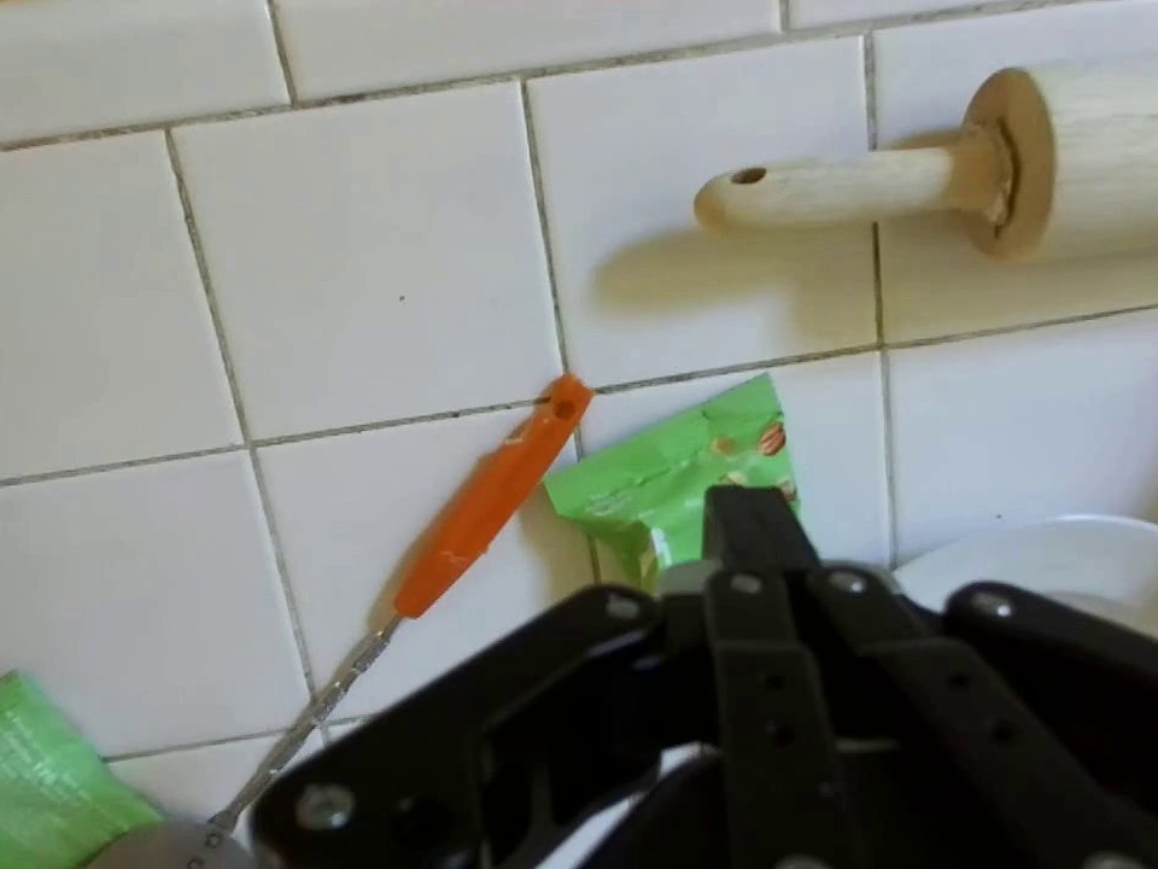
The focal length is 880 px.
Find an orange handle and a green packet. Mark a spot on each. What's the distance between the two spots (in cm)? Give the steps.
Orange handle: pixel (504, 480), depth ≈ 29.8 cm
Green packet: pixel (627, 493), depth ≈ 29.7 cm
Offset across the image ≈ 4.2 cm
Depth offset = 29.8 − 29.7 = 0.1 cm
Total distance = √(offset across the image² + depth offset²) = √(4.2² + 0.1²) = 4.2 cm
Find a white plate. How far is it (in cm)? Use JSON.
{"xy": [1121, 569], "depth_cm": 31.7}
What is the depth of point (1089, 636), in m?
0.113
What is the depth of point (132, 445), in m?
0.301
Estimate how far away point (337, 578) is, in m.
0.319
